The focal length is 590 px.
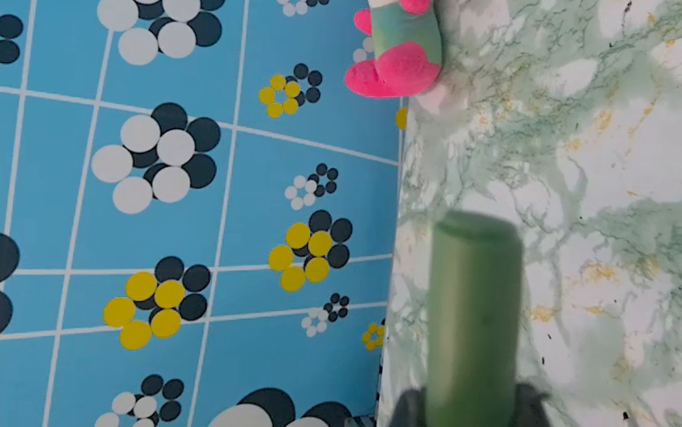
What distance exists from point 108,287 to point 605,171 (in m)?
0.512

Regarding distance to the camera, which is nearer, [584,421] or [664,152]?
[664,152]

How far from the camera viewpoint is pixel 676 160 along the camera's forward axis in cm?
30.5

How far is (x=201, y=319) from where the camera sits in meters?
0.707

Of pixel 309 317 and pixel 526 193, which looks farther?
pixel 309 317

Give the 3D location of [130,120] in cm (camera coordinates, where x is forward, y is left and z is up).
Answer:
(63.8, 20.6, 9.4)

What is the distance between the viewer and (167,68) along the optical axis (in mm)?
636

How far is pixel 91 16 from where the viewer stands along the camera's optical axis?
1.981 ft

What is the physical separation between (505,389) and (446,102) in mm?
495

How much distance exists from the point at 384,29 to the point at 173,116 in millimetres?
242

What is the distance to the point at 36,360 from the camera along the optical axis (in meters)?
0.667

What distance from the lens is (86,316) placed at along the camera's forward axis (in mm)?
671

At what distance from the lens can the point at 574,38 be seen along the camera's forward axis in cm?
38.2

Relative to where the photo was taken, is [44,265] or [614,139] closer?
[614,139]

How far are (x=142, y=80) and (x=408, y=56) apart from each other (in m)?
0.280

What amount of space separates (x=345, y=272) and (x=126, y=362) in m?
0.241

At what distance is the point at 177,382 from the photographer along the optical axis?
717 mm

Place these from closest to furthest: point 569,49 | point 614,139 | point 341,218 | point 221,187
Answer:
point 614,139, point 569,49, point 221,187, point 341,218

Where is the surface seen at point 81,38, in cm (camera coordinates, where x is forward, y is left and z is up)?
(60.6, 24.6, 16.4)

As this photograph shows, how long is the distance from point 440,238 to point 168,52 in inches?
23.84

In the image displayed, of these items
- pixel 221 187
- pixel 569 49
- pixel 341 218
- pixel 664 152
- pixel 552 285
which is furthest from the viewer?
pixel 341 218

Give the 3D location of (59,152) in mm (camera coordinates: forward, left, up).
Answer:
(626, 263, 62)

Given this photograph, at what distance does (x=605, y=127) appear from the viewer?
1.174 feet
